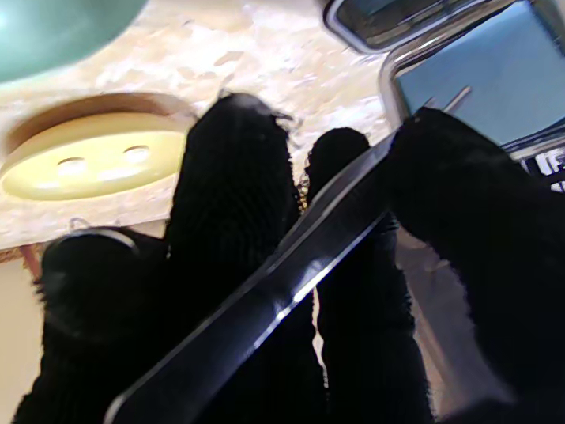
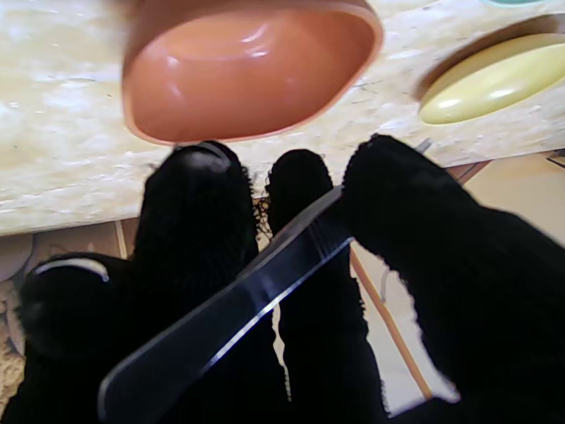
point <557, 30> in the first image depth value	15.1 centimetres
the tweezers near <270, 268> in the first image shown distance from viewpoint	8.7 centimetres
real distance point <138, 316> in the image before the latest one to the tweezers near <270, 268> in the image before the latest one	2.6 centimetres
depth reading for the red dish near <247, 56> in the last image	18.0 centimetres
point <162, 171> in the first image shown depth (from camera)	26.6 centimetres
